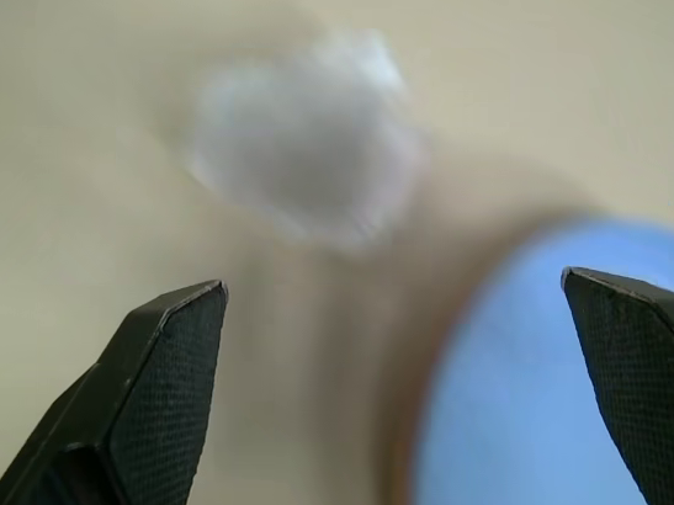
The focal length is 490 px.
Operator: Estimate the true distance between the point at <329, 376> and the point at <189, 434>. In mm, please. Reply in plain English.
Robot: The distance from the point at <329, 376> to the point at <189, 434> is 85 millimetres.
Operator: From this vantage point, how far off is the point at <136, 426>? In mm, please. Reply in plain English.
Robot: Along the camera's viewing axis, the point at <136, 426> is 62 millimetres out.
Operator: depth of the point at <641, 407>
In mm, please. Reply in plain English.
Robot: The camera sees the point at <641, 407> at a depth of 74 millimetres.
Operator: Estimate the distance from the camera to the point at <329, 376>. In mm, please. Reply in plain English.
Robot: The z-distance from the camera to the point at <329, 376> is 159 millimetres.
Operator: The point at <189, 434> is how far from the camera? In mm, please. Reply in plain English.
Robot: The distance from the camera to the point at <189, 434> comes out to 78 millimetres.
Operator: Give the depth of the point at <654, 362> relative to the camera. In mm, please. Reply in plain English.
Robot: Along the camera's viewing axis, the point at <654, 362> is 70 millimetres out.
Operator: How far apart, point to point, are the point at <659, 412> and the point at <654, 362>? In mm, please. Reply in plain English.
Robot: The Euclidean distance from the point at <659, 412> to the point at <654, 362> measures 7 millimetres.
